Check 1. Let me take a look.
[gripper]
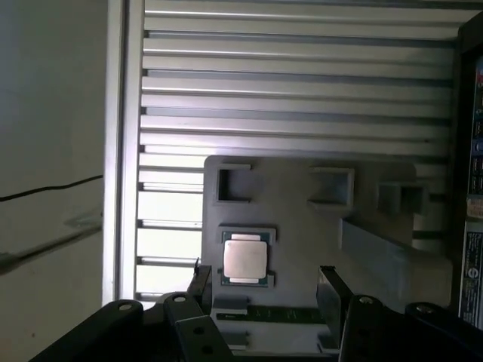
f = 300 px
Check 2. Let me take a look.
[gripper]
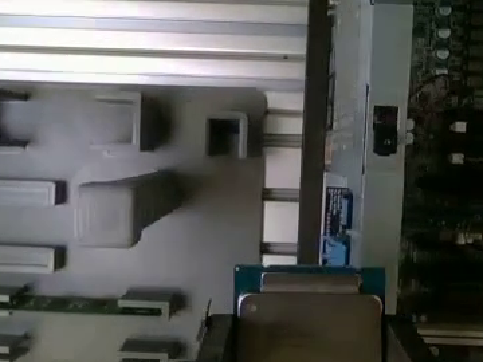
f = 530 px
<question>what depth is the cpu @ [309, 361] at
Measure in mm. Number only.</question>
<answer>157</answer>
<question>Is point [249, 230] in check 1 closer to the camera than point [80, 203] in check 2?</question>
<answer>no</answer>
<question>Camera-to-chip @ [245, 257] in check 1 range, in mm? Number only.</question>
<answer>294</answer>
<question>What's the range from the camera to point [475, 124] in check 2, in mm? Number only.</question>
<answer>347</answer>
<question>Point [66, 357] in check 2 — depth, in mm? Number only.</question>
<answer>396</answer>
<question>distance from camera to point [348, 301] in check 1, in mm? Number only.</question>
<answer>114</answer>
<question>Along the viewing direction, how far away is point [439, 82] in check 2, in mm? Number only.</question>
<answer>350</answer>
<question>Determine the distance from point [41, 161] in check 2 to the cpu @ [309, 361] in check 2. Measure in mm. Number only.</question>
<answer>291</answer>
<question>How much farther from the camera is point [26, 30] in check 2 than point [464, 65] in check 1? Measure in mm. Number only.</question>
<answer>103</answer>
